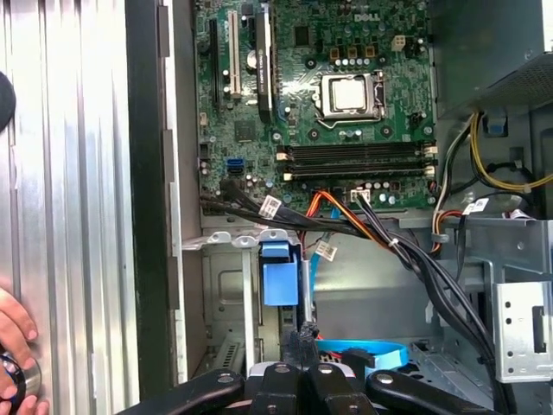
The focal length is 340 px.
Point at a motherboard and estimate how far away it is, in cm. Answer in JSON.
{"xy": [315, 91], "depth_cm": 35.7}
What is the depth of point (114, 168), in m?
0.38
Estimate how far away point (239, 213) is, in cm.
30.0
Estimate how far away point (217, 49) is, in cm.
35.3
